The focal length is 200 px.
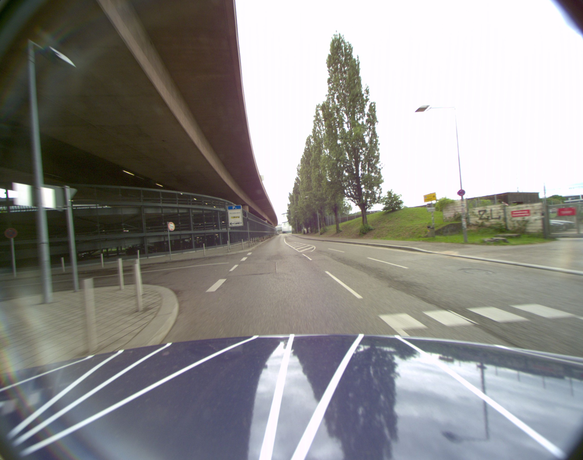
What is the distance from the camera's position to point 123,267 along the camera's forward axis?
13316 mm

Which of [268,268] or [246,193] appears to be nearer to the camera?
[268,268]

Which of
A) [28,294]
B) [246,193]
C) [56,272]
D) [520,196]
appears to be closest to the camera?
[28,294]

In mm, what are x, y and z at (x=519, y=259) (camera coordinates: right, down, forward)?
(8141, 977, 7337)

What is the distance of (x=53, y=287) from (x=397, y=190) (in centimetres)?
3245

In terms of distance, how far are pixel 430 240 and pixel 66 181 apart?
118 ft

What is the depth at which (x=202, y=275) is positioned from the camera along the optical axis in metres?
8.67

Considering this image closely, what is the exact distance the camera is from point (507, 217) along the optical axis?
13823 millimetres

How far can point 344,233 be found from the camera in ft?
110

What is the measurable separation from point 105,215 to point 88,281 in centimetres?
917

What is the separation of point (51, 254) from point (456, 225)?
29773 millimetres

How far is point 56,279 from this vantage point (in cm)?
1139

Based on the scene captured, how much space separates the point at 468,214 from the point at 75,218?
30.2 metres

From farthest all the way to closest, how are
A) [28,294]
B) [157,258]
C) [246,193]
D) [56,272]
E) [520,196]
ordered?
[246,193], [520,196], [157,258], [56,272], [28,294]

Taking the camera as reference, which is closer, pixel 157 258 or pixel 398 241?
pixel 398 241

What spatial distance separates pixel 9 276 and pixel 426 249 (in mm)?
25574

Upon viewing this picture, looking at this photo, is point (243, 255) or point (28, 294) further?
point (243, 255)

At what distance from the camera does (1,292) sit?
843 centimetres

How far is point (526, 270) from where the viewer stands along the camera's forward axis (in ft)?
20.2

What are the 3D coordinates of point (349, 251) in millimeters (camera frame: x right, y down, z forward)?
(3656, 1231, 13193)

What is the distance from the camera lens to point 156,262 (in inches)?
582

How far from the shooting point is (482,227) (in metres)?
15.2

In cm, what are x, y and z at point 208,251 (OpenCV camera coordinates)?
(-878, 195, 2144)
